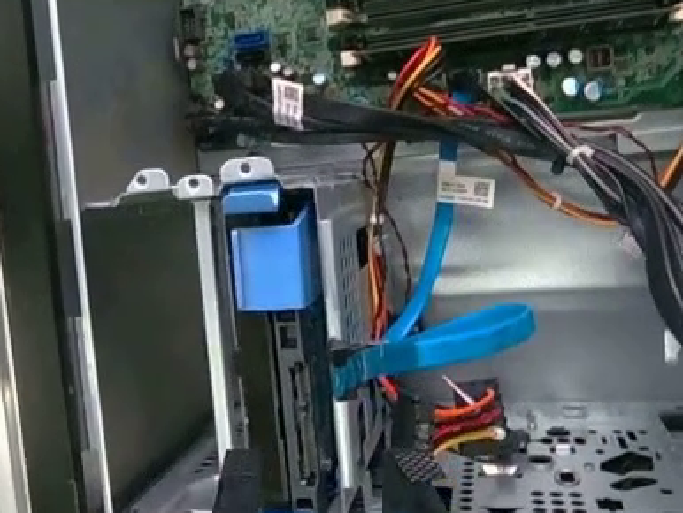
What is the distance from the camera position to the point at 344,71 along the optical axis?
1.127 feet

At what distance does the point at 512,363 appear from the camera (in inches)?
14.37

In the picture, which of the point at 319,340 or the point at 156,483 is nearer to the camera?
the point at 319,340

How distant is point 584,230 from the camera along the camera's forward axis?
1.144ft

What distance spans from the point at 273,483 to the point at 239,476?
95 mm

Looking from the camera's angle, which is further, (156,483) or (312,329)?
(156,483)

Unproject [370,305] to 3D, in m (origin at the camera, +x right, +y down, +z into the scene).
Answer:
(0.012, 0.020, 0.294)

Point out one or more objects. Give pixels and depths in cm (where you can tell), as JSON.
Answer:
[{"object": "cage", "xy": [160, 308], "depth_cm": 30.9}, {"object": "disk", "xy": [287, 345], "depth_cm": 22.7}, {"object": "blue flat wire", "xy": [432, 345]}]

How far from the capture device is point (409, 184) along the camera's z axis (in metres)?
0.362

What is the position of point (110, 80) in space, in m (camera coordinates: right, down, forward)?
(-0.088, -0.067, 0.257)

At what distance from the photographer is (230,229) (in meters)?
0.223

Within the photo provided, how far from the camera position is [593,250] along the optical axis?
349mm

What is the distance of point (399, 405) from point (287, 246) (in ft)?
0.192

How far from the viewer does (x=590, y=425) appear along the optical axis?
354mm

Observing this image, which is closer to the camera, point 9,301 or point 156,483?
point 9,301

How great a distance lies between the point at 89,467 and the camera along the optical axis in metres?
0.228

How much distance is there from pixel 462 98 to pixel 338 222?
0.295ft

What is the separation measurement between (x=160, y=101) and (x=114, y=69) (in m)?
0.053
